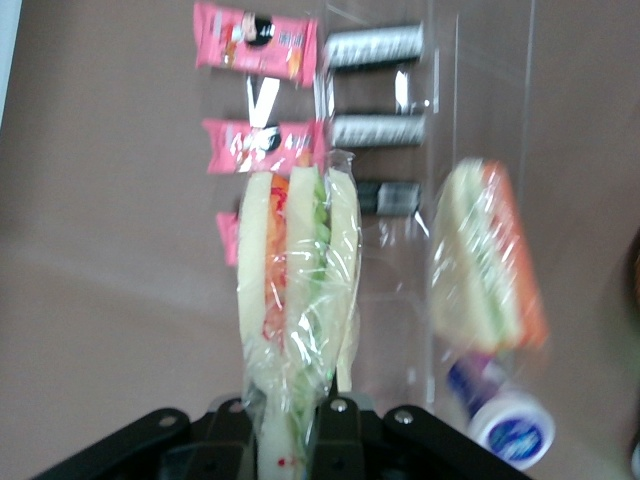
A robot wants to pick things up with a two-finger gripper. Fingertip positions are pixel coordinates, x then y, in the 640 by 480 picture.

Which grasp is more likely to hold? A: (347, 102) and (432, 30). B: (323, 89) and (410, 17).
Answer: B

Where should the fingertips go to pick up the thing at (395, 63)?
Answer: [[365, 18], [370, 90]]

